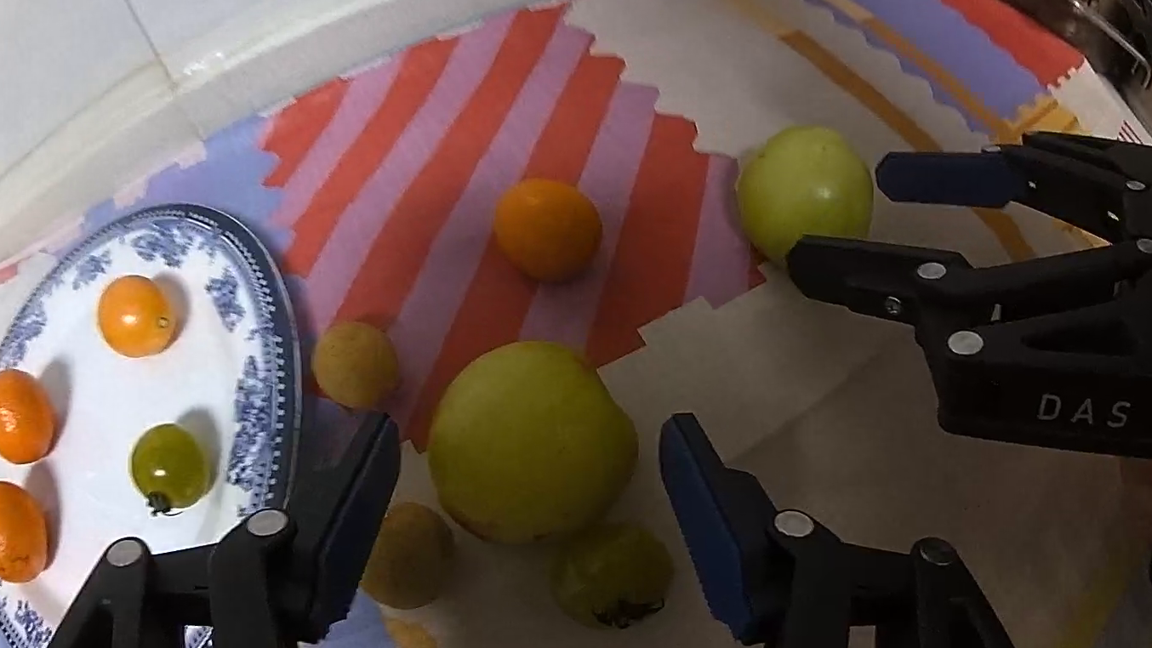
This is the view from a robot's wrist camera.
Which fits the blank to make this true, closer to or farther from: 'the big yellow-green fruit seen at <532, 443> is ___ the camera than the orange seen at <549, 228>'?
closer to
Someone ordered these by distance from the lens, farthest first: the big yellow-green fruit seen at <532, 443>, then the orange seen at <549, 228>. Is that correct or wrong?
wrong
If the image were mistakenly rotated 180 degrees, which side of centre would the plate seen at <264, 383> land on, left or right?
right
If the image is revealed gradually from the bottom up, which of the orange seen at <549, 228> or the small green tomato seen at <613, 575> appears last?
the orange
